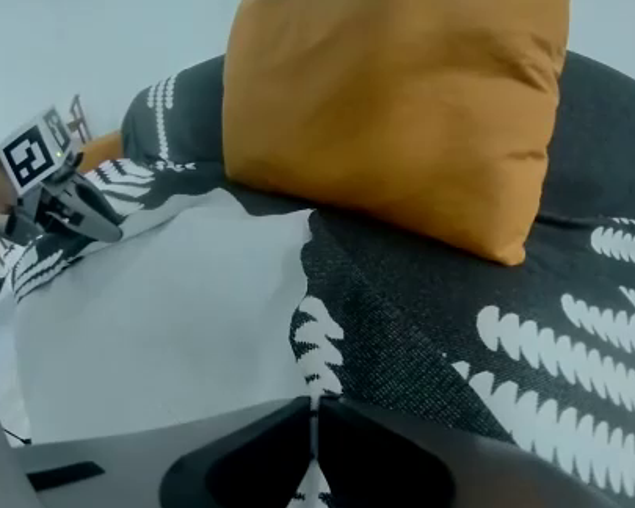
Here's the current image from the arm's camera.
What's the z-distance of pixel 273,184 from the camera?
37.2cm
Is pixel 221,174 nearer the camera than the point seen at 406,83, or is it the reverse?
The point seen at 406,83
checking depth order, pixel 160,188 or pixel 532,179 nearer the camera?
Pixel 532,179
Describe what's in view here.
An orange cushion rests on dark fabric with a white leaf-like pattern, with a plain pale patch beside it, black gripper tips at the bottom and another gripper with a square black-and-white marker at the left.
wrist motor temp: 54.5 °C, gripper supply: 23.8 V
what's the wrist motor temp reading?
The wrist motor temp is 54.5 °C.
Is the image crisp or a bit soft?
It's a bit soft, with fine detail slightly blurred.
